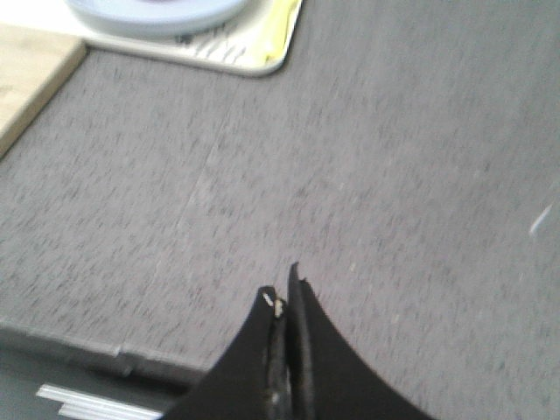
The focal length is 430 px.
At what distance from the camera does pixel 120,195 appear, in cm?
33.2
Determine the distance from pixel 172,107 to pixel 402,171. I need it in cm.
21.3
Please report the distance between the lens and pixel 66,187. I need it in cm.
33.4
Farther one, pixel 396,214 or pixel 317,86?
pixel 317,86
